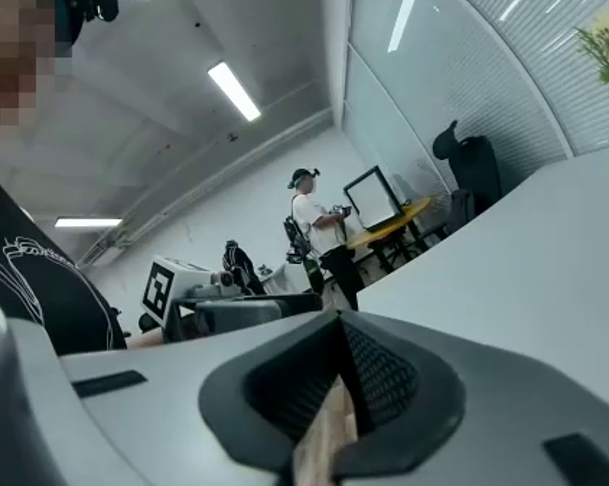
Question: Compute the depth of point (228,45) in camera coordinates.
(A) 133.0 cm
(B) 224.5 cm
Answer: B

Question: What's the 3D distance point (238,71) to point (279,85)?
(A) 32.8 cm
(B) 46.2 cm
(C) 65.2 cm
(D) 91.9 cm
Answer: D

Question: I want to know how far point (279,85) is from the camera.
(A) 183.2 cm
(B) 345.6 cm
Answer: B

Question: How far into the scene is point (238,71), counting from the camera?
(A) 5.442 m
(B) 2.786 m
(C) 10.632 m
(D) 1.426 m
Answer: B

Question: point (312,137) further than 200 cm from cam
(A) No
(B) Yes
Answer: B

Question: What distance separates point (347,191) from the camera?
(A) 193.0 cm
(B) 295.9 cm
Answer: A

